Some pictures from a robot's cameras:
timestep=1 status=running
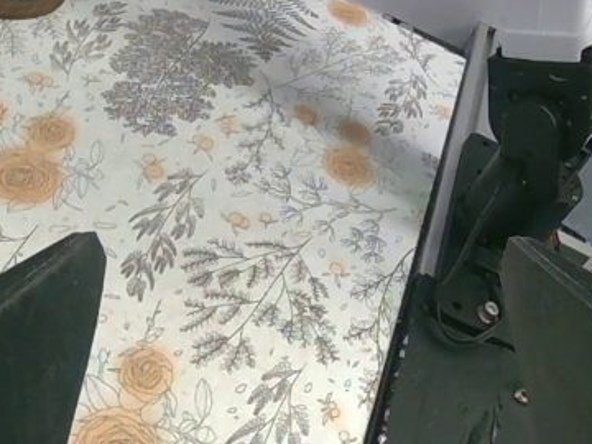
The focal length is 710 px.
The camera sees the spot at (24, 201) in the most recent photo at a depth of 40 centimetres.
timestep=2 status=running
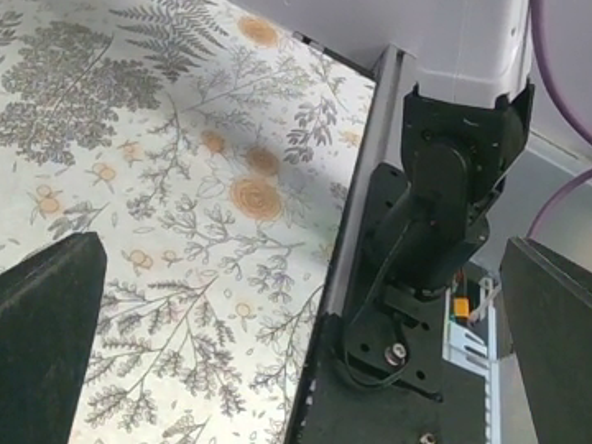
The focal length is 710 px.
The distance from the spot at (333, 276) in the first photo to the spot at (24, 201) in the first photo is 18 centimetres.
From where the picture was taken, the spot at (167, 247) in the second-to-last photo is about 41 centimetres away.
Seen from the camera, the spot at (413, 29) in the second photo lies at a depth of 73 centimetres.
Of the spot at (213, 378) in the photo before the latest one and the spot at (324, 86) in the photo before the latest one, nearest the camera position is the spot at (213, 378) in the photo before the latest one.
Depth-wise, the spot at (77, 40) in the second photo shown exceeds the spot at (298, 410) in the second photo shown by 12 centimetres.
